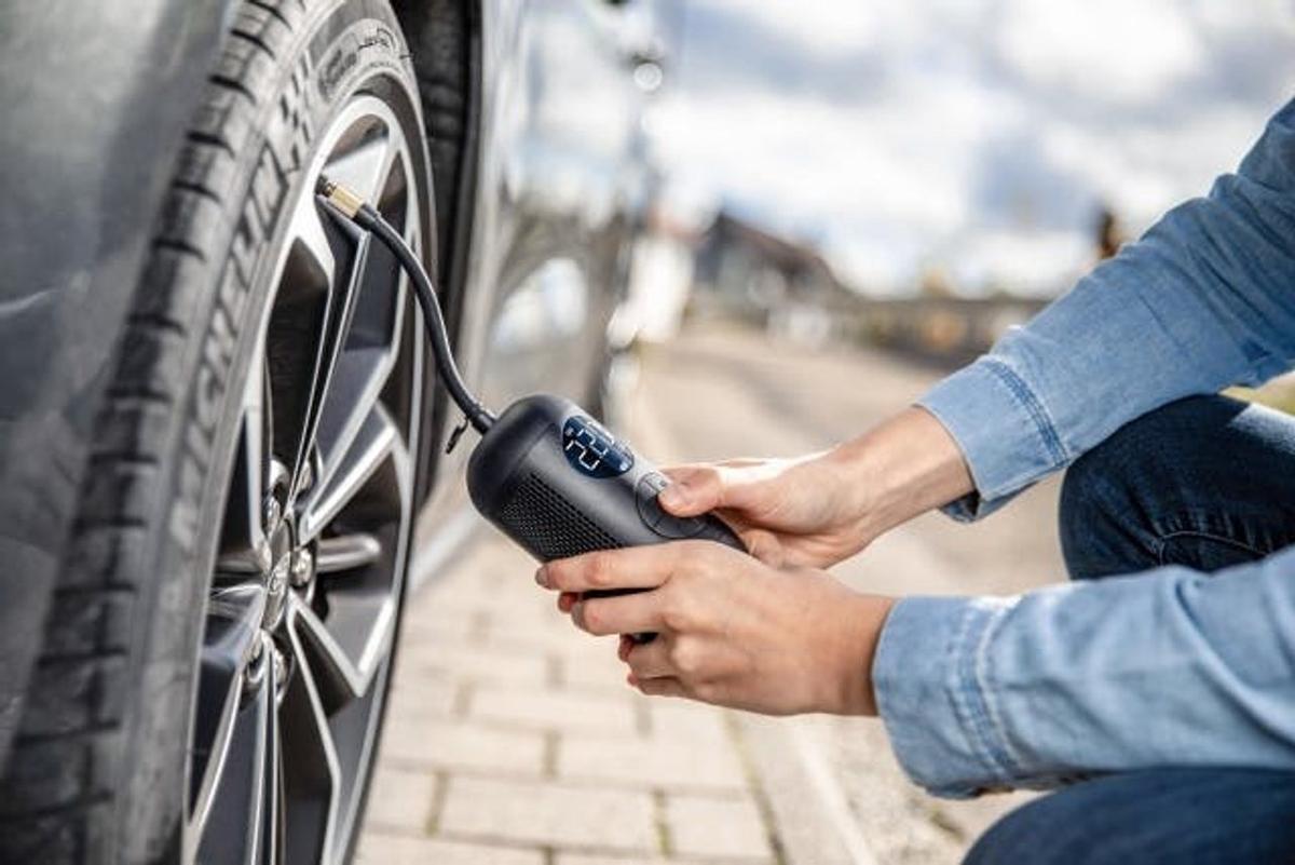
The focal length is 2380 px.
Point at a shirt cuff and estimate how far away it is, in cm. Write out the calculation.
Position in the image: (943, 693)
Edges: (927, 597), (958, 797)
Span in the image = √((958 - 927)² + (797 - 597)²) = 202 px
Actual span ≈ 10.5 cm
Depth = focal length × actual span / span in the image = 2380 × 10.5 / 202 = 123.7 cm
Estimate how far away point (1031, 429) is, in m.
1.57
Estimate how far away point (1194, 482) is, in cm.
157.3
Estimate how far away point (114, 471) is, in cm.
111.9
